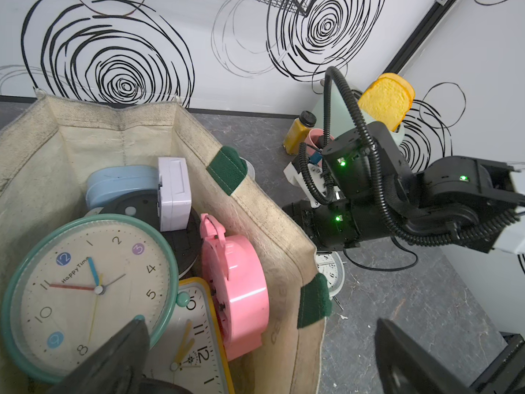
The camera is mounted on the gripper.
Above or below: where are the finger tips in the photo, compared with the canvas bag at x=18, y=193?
Below

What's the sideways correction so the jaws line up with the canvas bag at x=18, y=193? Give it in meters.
Left 0.190 m

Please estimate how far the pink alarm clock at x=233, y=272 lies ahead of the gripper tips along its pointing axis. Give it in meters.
0.101 m

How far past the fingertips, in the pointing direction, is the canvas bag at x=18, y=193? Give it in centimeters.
10.8 cm

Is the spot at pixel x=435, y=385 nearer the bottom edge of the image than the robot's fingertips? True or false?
True

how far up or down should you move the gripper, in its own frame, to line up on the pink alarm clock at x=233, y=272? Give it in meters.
Down 0.073 m

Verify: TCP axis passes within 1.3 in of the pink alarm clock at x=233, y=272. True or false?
False

